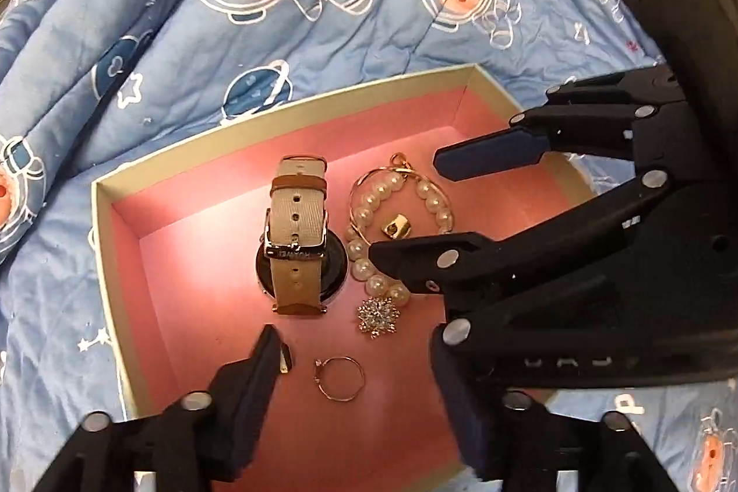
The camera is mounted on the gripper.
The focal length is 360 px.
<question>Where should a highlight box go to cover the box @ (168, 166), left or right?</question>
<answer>left</answer>
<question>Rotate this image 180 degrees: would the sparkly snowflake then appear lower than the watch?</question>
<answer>no</answer>
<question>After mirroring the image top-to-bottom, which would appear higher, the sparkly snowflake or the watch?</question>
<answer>the sparkly snowflake</answer>
